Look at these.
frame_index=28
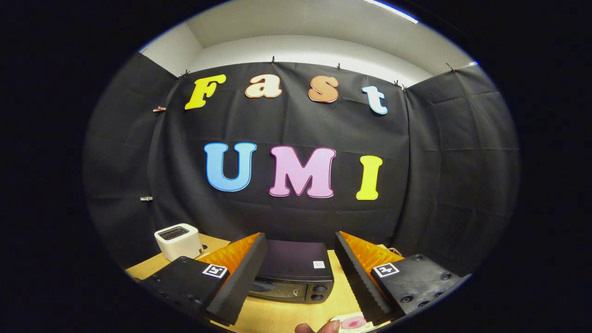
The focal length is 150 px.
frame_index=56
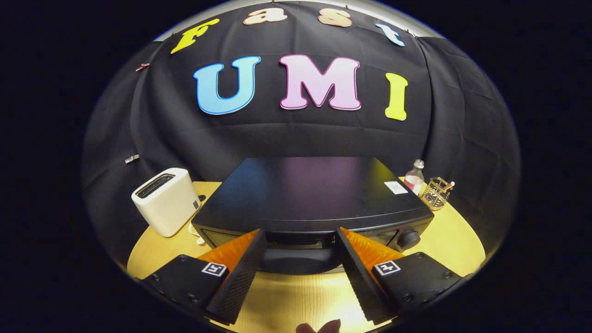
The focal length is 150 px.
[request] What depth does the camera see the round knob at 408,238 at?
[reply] Approx. 15.1 cm
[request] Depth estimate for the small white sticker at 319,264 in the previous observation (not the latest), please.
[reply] Approx. 35.0 cm
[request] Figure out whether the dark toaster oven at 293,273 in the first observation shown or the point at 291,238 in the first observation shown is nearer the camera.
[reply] The dark toaster oven at 293,273 in the first observation shown
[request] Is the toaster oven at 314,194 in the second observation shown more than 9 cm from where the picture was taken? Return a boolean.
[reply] True
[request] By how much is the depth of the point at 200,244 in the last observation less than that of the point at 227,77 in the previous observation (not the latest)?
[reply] 50.6 cm
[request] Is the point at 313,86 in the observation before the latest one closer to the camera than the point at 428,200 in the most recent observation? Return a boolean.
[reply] False
